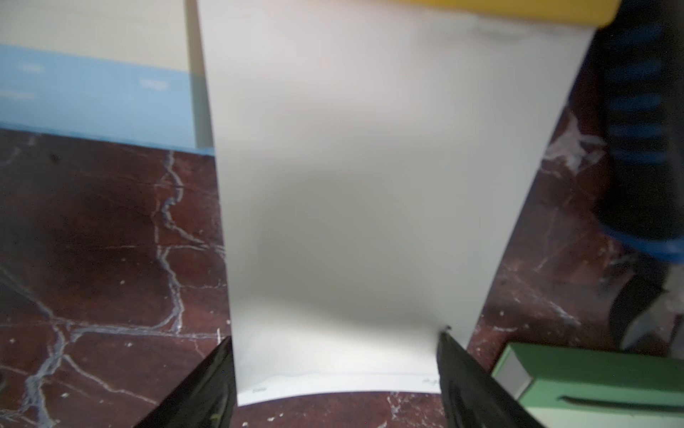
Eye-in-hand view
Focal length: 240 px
<question>Estimate the distance from the camera to the spot at column 550, row 327.
[1] 0.171 meters
[2] 0.108 meters</question>
<answer>[2]</answer>
<question>Find the distance between the spot at column 357, row 396 and the camera.
[1] 0.040 meters
[2] 0.124 meters
[3] 0.071 meters
[4] 0.217 meters</question>
<answer>[2]</answer>
<question>How far from the camera would you say the spot at column 182, row 184 is?
[1] 0.083 meters
[2] 0.051 meters</question>
<answer>[1]</answer>
<question>Which sits in front relative to the camera, the spot at column 146, row 130 or the spot at column 54, row 311?
[1] the spot at column 54, row 311
[2] the spot at column 146, row 130</question>
<answer>[2]</answer>
